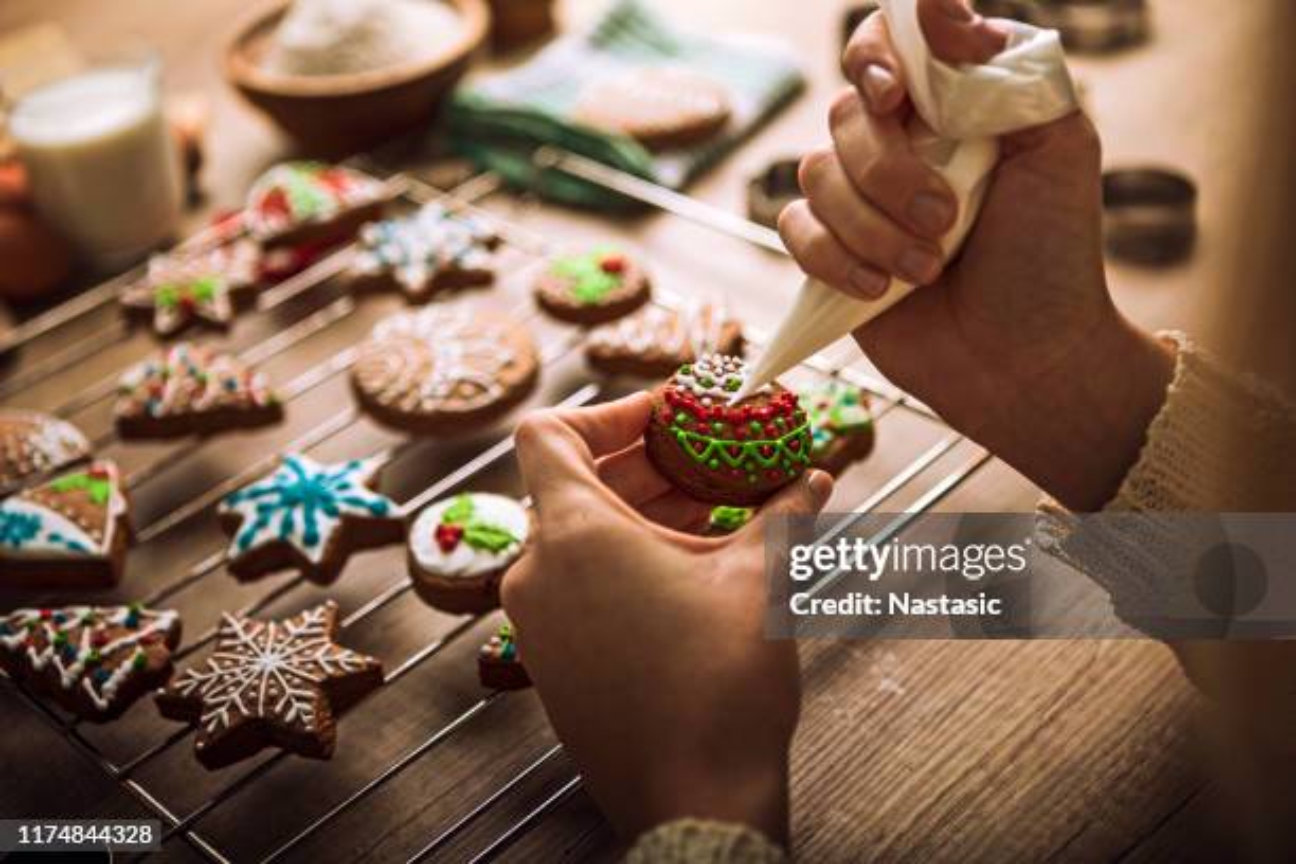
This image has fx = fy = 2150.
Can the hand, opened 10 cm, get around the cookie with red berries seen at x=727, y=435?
yes

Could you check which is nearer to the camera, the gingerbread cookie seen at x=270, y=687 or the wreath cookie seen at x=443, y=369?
the gingerbread cookie

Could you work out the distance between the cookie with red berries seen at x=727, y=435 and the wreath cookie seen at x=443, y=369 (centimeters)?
18.3 cm

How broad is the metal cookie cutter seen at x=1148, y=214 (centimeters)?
4.2 cm

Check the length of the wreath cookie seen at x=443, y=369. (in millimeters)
71 mm

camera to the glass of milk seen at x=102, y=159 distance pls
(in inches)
36.3 in

